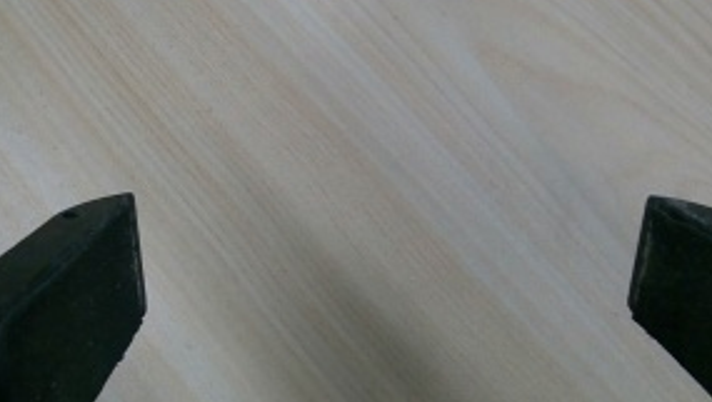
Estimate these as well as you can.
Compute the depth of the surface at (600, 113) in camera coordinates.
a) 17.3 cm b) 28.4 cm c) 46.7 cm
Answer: a
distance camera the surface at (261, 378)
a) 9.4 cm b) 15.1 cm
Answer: b
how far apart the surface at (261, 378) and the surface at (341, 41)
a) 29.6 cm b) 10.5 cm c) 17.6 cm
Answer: b
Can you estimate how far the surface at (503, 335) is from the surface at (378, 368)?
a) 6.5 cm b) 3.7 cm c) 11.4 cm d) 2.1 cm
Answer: b
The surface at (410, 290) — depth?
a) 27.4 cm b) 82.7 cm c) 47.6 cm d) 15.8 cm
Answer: d
